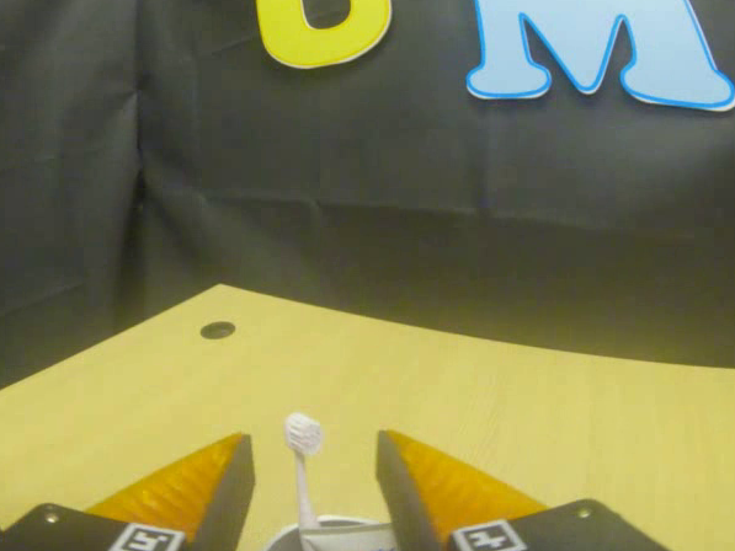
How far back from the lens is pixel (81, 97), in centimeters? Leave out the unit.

59.8

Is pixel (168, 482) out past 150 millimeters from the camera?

no

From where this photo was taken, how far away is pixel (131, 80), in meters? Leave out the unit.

0.681

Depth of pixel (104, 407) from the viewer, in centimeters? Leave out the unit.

35.7

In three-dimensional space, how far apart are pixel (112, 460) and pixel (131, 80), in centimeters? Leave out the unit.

87.4

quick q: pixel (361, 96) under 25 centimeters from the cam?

no

